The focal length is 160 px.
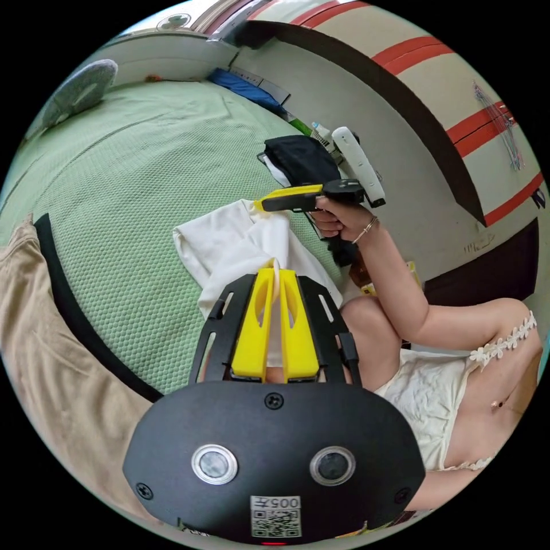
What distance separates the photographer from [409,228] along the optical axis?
110.4cm

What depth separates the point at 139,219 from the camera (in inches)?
7.80

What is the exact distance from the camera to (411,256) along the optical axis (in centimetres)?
126.3

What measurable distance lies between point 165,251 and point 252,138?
53.2 centimetres

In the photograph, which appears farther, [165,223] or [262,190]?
[262,190]

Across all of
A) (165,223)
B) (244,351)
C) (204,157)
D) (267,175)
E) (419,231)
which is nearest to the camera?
(244,351)

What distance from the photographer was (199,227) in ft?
0.823

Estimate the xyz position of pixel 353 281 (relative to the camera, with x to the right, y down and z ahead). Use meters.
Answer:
(0.777, 0.031, 1.535)

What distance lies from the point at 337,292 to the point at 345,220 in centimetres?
20.6

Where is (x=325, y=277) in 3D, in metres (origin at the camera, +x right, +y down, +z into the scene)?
(0.119, -0.004, 0.386)

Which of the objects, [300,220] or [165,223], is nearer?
[165,223]

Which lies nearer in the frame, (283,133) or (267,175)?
(267,175)

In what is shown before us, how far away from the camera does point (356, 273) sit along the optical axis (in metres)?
1.473

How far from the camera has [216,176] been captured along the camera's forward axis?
0.318 metres

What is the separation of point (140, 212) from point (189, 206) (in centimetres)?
9.4

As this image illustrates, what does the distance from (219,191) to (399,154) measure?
52.20 inches

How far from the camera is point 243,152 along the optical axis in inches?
15.72

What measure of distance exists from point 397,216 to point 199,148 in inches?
58.27

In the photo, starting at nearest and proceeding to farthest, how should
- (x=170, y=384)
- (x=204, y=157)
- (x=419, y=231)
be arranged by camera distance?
(x=170, y=384)
(x=204, y=157)
(x=419, y=231)

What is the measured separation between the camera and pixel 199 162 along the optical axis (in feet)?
1.001

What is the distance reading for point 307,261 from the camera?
0.355 m

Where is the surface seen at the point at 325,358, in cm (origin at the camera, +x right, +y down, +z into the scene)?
(2.2, 3.6, 6.6)

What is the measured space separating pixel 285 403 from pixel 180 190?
0.361 m
